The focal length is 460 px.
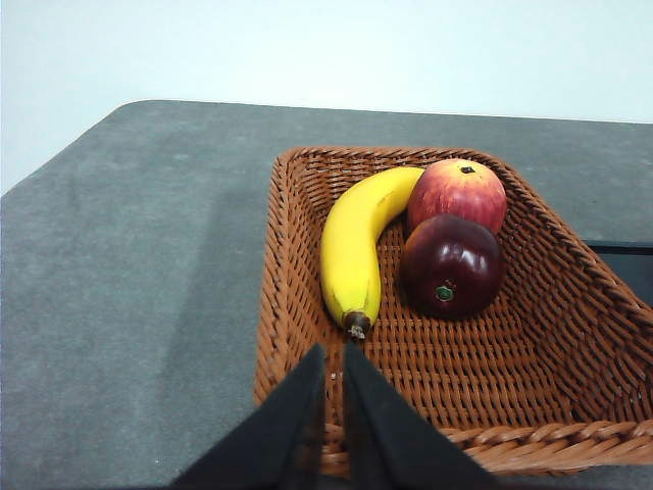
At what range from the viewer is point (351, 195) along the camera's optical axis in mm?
348

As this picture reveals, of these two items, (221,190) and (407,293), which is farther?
(221,190)

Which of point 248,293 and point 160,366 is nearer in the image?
point 160,366

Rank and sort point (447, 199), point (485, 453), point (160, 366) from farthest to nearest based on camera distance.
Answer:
point (447, 199) > point (160, 366) > point (485, 453)

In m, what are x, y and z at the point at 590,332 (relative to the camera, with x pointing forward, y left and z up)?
(0.251, -0.138, -0.047)

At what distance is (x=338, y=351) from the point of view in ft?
0.885

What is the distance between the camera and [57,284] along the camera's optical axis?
325 millimetres

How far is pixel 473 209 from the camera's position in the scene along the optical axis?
315 millimetres

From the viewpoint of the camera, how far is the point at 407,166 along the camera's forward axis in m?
0.397

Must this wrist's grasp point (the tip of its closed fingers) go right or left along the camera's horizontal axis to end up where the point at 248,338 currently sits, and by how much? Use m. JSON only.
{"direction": "left", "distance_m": 0.054}

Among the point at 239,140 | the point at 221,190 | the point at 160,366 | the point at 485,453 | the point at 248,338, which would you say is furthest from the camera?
the point at 239,140

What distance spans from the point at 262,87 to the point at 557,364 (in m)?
0.572

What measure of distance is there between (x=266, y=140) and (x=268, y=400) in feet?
1.721

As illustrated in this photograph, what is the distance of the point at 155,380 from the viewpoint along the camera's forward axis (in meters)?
0.259

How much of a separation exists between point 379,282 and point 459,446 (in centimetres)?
12.4

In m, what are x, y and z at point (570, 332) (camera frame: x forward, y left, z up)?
(0.262, -0.133, -0.049)

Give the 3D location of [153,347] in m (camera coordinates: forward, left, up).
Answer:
(0.279, 0.108, -0.061)

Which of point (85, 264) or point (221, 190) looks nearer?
point (85, 264)

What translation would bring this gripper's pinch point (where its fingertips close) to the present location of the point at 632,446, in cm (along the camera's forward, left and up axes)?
(4.5, -10.7, -4.3)

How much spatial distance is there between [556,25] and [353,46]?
0.938 feet

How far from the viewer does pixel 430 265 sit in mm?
277

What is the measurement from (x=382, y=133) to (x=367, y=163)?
249mm

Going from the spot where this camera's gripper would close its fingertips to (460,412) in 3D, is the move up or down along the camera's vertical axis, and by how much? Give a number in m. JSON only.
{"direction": "down", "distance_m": 0.056}

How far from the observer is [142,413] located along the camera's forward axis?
0.786 ft

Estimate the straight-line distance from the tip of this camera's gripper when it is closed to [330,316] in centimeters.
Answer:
16.7

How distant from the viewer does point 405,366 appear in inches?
10.42

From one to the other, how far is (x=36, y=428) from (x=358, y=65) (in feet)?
1.963
